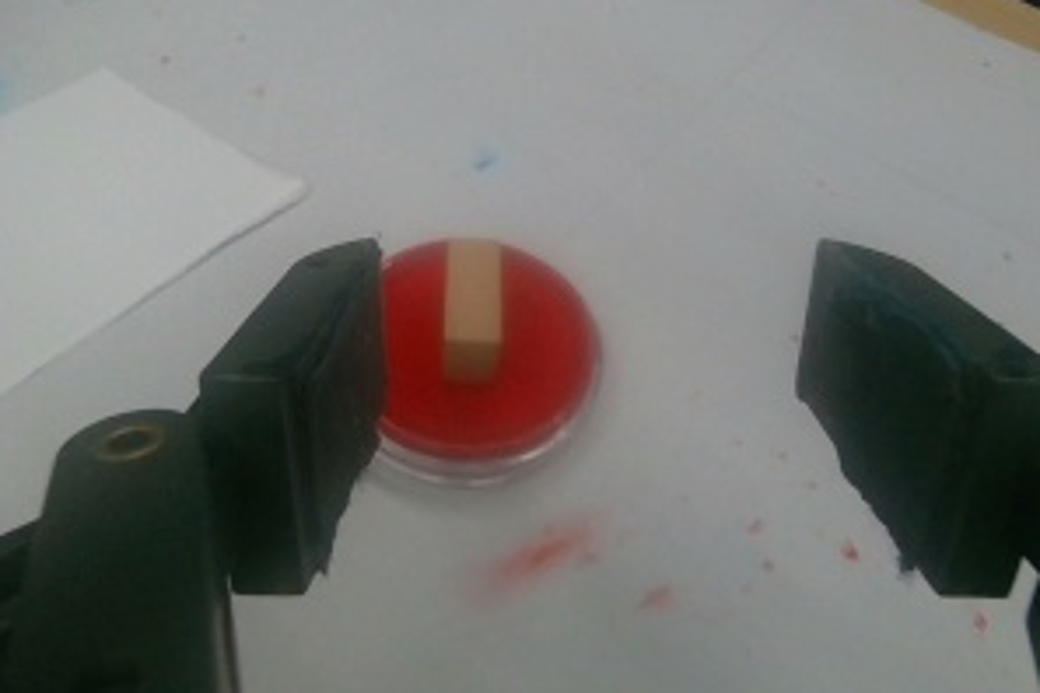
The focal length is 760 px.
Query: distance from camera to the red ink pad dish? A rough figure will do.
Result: Maybe 0.22 meters.
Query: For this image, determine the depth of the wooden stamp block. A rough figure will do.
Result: It's about 0.20 meters away.
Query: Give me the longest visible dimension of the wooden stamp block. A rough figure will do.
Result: It's 0.04 meters long.
